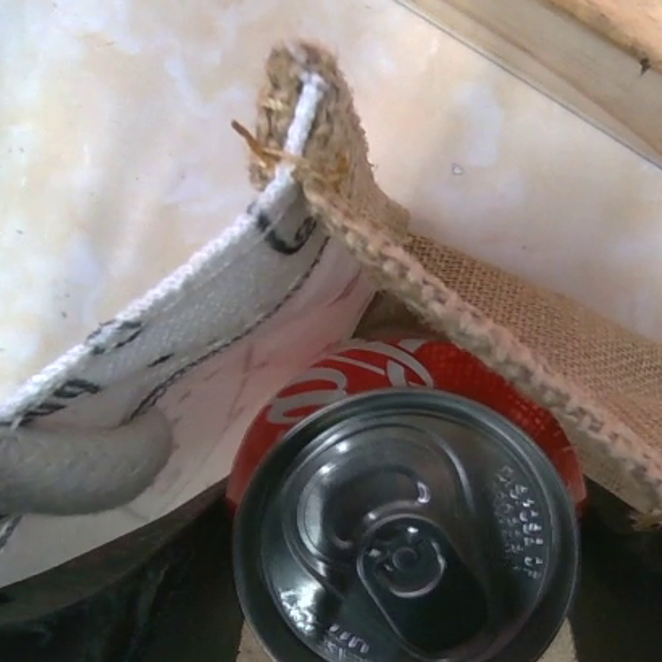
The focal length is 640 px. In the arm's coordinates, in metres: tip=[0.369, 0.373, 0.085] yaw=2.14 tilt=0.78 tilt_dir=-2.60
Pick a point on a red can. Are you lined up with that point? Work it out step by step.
Red can: pixel (406, 541)
Where the gripper would land if lowered straight down: (410, 478)
Offset right in the picture: about -0.001 m
Offset up in the picture: about 0.002 m
Picture right, in the arm's axes = (cos(yaw), sin(yaw)) = (cos(2.14), sin(2.14)) = (-0.539, 0.842)
Picture up, in the arm's axes = (-sin(yaw), cos(yaw)) = (-0.842, -0.539)
Move = offset right * picture right + offset up * picture up = -0.001 * (-0.539, 0.842) + 0.002 * (-0.842, -0.539) = (-0.001, -0.002) m
Goal = tip + move = (0.369, 0.373) + (-0.001, -0.002) = (0.368, 0.371) m
Length of the move = sqrt((-0.001)^2 + (-0.002)^2) = 0.002 m
Lined up (within 0.02 m)? 0.002 < 0.02, so yes
